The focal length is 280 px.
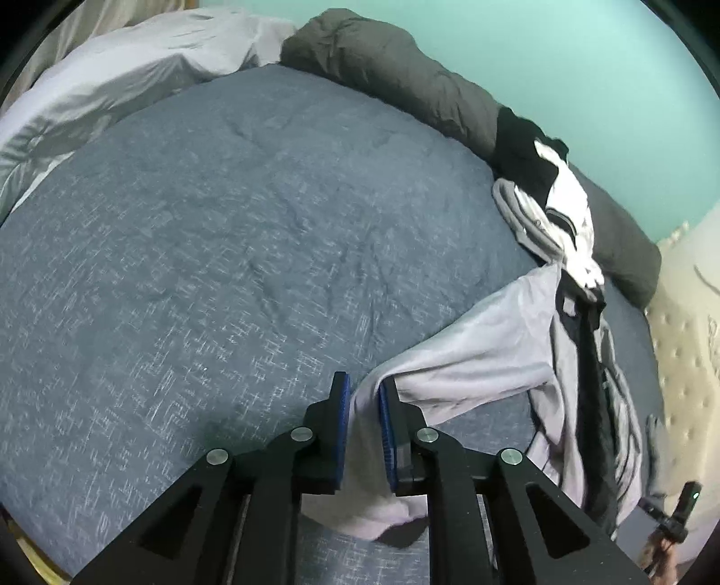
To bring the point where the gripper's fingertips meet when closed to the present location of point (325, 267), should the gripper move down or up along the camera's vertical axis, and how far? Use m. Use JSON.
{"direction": "up", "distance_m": 0.075}

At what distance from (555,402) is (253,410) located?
37.5 centimetres

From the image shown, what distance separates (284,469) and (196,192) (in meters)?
0.32

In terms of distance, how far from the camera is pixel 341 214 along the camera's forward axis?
342 millimetres

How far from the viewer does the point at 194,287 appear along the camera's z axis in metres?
0.22

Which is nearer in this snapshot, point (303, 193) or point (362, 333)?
point (362, 333)

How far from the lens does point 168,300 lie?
20.2 cm

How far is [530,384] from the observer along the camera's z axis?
27.0 cm

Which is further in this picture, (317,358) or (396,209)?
(396,209)

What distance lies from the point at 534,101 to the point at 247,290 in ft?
3.90

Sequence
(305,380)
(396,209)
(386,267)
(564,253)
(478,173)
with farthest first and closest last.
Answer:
(478,173) → (564,253) → (396,209) → (386,267) → (305,380)

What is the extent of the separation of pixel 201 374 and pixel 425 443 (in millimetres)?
187

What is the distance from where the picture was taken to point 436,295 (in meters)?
0.34

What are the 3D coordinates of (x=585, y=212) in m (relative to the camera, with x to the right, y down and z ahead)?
(0.735, -0.303, 0.644)

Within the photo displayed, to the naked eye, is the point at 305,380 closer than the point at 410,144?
Yes

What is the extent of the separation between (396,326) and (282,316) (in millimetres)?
119

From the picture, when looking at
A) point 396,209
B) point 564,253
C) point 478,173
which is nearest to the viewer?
point 396,209

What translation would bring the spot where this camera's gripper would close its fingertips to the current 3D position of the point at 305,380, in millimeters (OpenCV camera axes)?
(-46, 29, 94)

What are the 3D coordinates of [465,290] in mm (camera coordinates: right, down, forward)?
(148, -20, 371)

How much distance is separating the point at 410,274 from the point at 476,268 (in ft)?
0.46

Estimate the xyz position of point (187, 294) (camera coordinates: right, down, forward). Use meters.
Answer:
(-0.154, -0.009, 0.213)

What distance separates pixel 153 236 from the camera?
0.22m

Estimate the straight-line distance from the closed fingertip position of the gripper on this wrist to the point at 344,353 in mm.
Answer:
123

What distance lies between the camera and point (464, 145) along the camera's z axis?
2.239 ft

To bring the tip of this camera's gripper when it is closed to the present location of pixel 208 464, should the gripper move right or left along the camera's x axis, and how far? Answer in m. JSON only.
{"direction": "left", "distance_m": 0.042}

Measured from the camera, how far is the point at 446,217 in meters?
0.45

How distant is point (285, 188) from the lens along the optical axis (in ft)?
1.07
